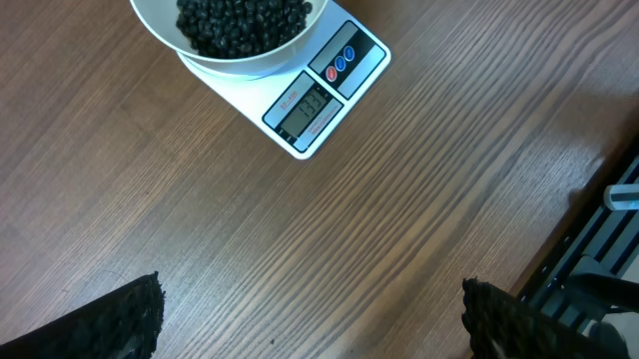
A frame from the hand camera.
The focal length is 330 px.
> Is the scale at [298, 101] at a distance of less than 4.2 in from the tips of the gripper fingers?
no
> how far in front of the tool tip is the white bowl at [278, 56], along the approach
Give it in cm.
21 cm
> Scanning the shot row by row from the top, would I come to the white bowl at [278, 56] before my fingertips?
yes
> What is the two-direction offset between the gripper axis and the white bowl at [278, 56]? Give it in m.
left 0.04 m, up 0.05 m
